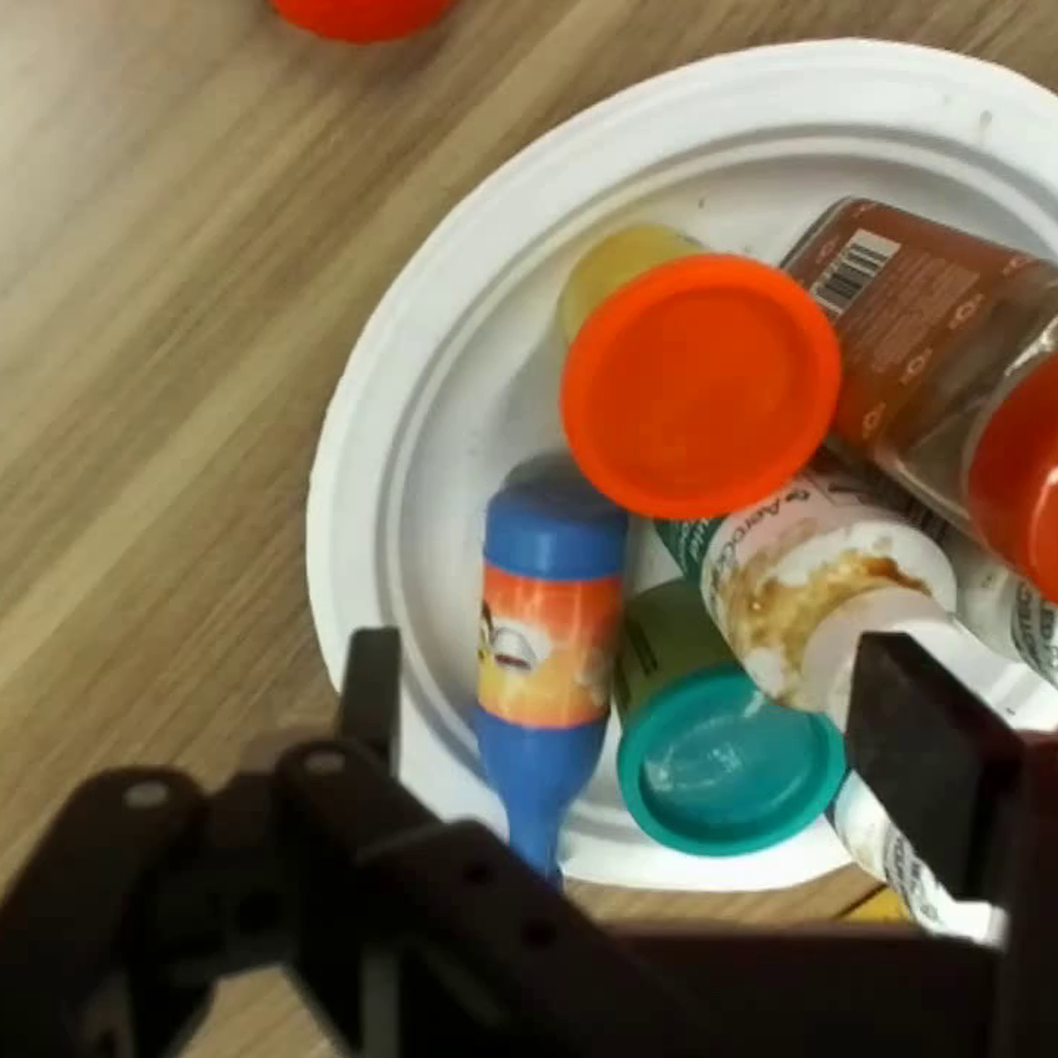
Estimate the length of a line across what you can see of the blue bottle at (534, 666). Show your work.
Physical size ~ 3.0 cm
Edges: (479, 661), (611, 673)
Size in the image = sqrt((611 - 479)**2 + (673 - 661)**2) = 133 px
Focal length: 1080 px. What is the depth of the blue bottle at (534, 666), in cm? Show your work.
Distance from the camera = focal length * physical size / size in the image = 1080 * 3.0 / 133 = 24.4 cm
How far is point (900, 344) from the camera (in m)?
0.193
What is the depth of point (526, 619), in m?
0.237
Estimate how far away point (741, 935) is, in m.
0.097
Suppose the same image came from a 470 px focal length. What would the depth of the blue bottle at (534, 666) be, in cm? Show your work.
Distance from the camera = focal length * physical size / size in the image = 470 * 3.0 / 133 = 10.6 cm
